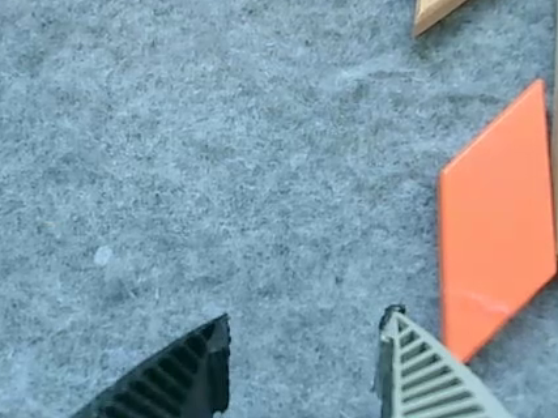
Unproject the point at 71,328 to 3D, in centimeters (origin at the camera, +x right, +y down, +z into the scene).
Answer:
(-5.6, 3.2, 15.6)

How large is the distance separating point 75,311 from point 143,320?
0.064 ft

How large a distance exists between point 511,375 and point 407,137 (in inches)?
2.50

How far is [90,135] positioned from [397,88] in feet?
0.284

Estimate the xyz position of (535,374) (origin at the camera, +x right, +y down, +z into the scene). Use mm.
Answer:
(59, 38, 137)

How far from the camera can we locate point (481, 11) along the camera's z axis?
6.39 inches

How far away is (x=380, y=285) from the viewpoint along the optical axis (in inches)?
5.79

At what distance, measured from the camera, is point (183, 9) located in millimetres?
176

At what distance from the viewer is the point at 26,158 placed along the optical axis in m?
0.171

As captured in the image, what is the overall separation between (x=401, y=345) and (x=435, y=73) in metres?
0.079

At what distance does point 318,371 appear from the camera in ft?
0.471

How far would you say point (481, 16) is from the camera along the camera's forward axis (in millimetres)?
162

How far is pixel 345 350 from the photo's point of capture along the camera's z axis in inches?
5.67

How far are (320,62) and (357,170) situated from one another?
0.033 metres

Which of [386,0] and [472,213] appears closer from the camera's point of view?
[472,213]

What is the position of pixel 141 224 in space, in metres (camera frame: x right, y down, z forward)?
(-0.038, 0.004, 0.160)

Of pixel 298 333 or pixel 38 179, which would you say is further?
pixel 38 179

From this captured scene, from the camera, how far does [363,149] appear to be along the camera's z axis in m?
0.157

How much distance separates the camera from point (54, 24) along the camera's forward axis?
18.1cm
